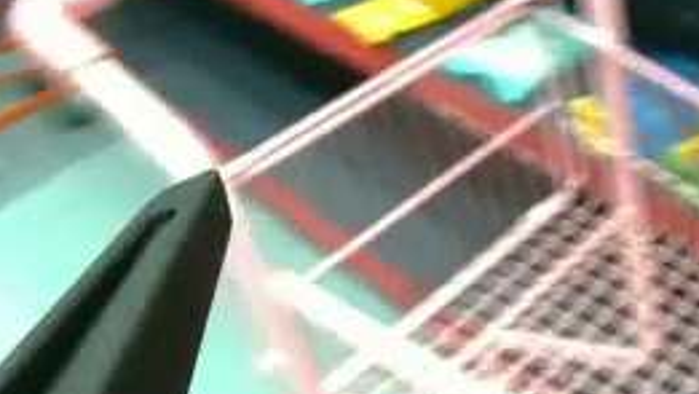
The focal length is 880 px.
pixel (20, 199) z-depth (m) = 1.80
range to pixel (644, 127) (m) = 0.94
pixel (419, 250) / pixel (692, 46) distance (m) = 0.55
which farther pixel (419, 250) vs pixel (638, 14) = pixel (419, 250)
